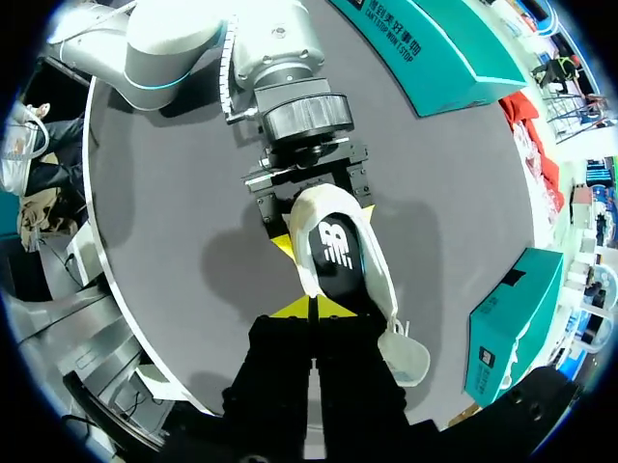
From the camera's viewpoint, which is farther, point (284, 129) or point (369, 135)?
point (369, 135)

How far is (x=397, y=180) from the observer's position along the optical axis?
275 millimetres

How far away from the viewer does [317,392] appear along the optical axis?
281 millimetres

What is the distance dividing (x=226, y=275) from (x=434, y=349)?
0.412 metres

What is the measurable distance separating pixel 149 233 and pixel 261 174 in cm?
21.8

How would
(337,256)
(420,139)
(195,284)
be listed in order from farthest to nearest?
(420,139)
(195,284)
(337,256)

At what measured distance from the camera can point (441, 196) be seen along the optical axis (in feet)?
0.933

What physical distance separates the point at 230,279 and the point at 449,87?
40.3cm

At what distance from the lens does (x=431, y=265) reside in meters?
0.288

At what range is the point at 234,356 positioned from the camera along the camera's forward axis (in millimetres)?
265

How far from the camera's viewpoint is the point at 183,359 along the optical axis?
0.842 ft

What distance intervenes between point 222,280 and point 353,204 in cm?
20.7

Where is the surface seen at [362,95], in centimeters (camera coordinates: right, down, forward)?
(7.9, -19.5, 26.5)

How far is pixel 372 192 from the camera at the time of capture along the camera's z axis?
0.273 metres

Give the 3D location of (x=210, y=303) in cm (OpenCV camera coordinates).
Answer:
(-14.9, 11.8, 25.8)

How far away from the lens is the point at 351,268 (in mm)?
227

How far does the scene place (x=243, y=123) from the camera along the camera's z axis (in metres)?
0.252

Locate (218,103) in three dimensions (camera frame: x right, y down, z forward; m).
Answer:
(-0.138, -0.178, 0.245)

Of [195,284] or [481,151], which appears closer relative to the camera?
[195,284]

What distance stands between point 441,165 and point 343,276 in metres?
0.246

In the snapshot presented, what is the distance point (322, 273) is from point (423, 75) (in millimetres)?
317

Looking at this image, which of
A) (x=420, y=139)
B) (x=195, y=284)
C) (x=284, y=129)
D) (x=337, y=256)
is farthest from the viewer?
(x=420, y=139)

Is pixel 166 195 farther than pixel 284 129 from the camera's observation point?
Yes
